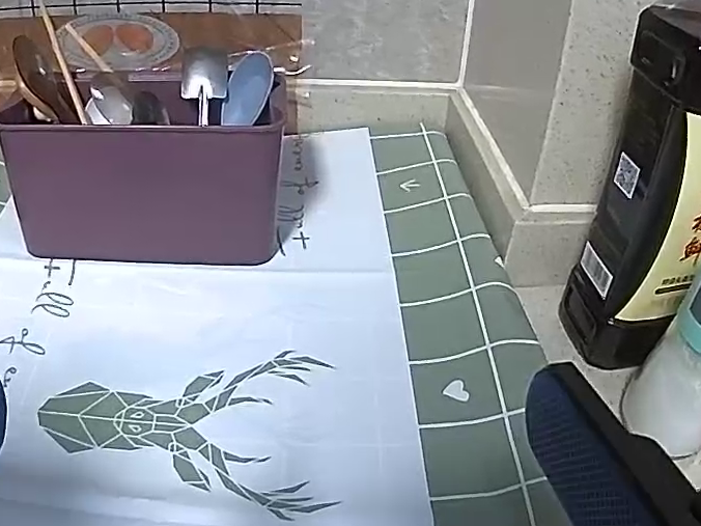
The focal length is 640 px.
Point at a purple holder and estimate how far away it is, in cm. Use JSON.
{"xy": [185, 193], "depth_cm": 40.7}
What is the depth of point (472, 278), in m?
0.40
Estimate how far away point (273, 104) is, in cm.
41.4
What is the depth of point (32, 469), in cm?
29.1
